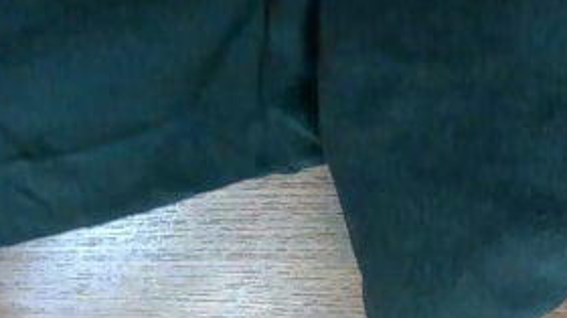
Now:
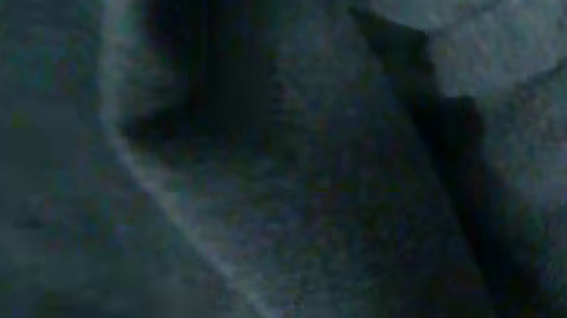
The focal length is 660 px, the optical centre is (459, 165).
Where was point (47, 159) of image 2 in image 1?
out of view
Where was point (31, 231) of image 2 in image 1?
out of view
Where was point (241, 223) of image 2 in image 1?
out of view
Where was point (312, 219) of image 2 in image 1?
out of view
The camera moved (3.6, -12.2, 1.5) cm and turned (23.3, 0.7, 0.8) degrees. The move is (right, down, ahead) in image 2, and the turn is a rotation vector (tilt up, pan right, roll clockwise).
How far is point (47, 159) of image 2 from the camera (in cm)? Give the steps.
Same point in image 1: out of view, so can't triangulate
Depth by eye ≈ 11.5 cm
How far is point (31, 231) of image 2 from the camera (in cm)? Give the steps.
Same point in image 1: out of view, so can't triangulate
Depth by eye ≈ 11.7 cm
